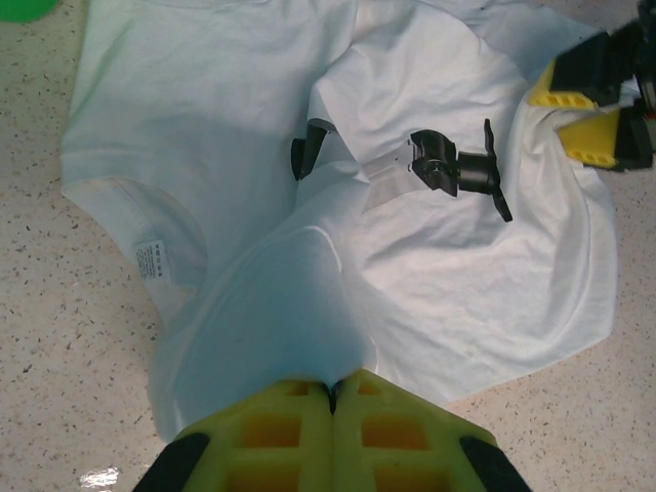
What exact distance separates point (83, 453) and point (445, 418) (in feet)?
0.936

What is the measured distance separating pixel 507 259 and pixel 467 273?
0.151 ft

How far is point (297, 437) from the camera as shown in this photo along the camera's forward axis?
0.068 meters

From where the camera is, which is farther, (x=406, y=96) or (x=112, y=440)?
(x=406, y=96)

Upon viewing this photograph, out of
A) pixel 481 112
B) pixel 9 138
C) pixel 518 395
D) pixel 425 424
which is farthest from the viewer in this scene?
pixel 481 112

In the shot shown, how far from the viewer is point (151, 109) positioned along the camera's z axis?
0.998 feet

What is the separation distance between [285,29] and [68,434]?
0.350 meters

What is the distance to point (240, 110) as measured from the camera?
324 mm

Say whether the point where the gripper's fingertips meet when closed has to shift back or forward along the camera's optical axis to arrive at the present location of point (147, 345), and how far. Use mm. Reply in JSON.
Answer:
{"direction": "forward", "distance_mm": 187}

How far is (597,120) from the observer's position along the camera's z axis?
36.9 cm

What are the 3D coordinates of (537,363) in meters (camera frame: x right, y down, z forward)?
(0.194, 0.109, 0.367)

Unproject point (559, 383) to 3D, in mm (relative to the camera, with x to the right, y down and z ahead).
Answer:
(217, 130, 371)

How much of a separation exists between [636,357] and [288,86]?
43.2cm

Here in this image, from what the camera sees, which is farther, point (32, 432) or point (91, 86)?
point (91, 86)

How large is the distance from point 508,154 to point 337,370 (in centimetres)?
35.7

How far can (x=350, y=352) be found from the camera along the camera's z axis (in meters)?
0.091

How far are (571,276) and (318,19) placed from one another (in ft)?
1.114

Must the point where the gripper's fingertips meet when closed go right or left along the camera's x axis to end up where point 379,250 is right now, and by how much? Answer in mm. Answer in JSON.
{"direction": "right", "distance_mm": 43}

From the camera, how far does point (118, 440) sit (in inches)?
10.48

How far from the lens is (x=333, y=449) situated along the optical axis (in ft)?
0.200

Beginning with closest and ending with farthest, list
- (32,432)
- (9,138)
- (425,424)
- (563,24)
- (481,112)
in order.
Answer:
(425,424) → (32,432) → (9,138) → (481,112) → (563,24)

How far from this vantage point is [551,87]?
0.331 meters

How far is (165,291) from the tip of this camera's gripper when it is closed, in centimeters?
22.8

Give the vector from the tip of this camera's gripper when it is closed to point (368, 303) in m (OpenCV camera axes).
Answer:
(0.032, 0.014, 0.236)

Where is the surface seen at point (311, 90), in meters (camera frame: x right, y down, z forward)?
(-0.014, -0.126, 0.323)

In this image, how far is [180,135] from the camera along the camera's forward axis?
0.308 meters

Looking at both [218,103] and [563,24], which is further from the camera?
[563,24]
